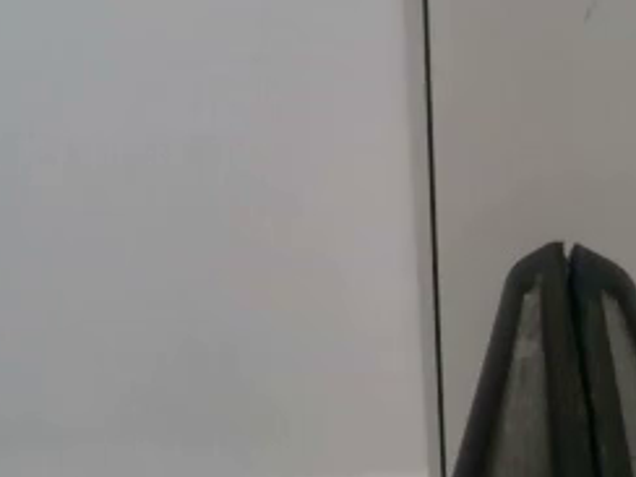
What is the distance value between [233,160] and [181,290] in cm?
14.7

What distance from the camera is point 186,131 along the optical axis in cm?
75.5

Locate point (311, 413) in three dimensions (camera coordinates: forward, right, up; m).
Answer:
(0.905, -0.005, -0.183)

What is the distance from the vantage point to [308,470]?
947 millimetres

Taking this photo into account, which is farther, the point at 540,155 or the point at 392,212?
the point at 392,212

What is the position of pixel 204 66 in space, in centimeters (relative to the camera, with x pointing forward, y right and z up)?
(72.6, -8.5, 13.5)

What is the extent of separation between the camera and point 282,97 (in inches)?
28.74

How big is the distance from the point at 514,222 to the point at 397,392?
454mm

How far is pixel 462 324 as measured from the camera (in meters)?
0.496

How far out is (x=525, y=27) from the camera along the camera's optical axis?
1.332 ft

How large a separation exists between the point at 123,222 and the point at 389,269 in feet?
0.778

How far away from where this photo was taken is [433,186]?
1.478 ft

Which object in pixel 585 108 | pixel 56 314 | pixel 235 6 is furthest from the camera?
pixel 56 314

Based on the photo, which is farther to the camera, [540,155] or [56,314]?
[56,314]

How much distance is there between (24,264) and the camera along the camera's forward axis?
837mm

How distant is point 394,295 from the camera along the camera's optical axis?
82.0cm

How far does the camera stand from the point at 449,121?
0.431 meters

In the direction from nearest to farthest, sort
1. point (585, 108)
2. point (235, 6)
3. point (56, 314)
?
point (585, 108) < point (235, 6) < point (56, 314)

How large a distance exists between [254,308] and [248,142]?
172mm

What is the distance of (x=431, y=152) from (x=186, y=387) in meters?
0.532

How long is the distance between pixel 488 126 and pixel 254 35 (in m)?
0.321

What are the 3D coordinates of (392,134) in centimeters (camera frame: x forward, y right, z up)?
(72.2, 6.4, 8.6)

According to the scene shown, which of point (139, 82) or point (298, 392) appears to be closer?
point (139, 82)
